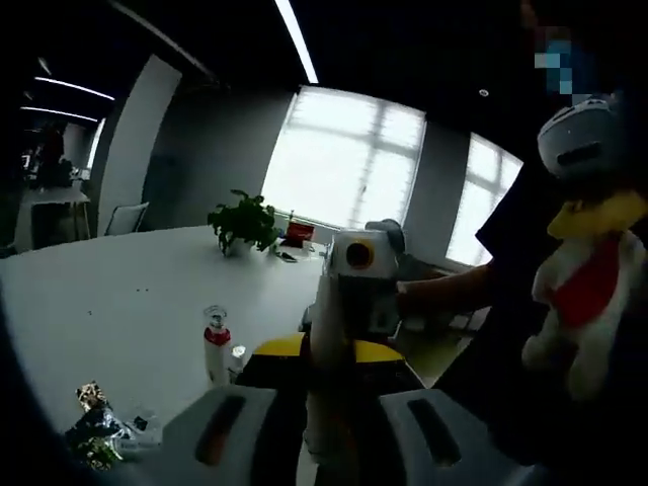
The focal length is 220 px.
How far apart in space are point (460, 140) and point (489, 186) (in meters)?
0.754

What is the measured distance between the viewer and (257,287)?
79.7cm

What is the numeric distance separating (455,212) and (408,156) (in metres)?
0.916

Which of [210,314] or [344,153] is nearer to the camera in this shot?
[210,314]

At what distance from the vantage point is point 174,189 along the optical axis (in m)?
2.607

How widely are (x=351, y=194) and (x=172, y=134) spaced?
3123 millimetres

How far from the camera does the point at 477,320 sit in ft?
7.984

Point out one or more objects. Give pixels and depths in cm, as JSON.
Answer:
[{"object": "small red-capped bottle", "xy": [214, 344], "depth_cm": 27.2}]

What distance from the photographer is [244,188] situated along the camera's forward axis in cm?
257.5

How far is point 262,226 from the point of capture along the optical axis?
1034mm

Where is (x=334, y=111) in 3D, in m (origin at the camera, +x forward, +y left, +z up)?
(2.402, -0.077, 1.685)

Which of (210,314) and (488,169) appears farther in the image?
(488,169)

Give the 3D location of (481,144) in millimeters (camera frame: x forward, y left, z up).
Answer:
(2183, -2128, 1365)

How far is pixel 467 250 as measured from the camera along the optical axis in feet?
7.874

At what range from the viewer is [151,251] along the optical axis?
0.727 meters

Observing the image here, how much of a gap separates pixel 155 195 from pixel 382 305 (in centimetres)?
389.7

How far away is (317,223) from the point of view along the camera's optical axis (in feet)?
8.523

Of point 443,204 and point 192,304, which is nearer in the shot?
point 192,304
